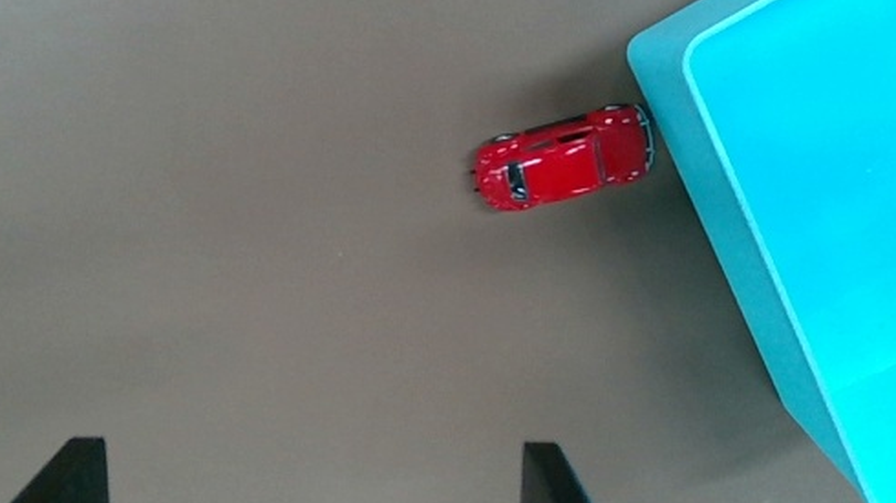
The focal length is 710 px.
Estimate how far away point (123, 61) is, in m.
0.420
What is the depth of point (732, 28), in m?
0.429
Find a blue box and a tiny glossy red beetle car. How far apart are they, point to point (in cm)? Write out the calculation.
Blue box: at (796, 86), depth ~ 44.0 cm
Tiny glossy red beetle car: at (565, 160), depth ~ 41.5 cm
Gap across the image ~ 16.0 cm
Depth gap = 44.0 - 41.5 = 2.5 cm
Straight-line distance = sqrt(gap across the image**2 + depth gap**2) = sqrt(16.0**2 + 2.5**2) = 16.2 cm
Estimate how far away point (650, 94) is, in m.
0.418
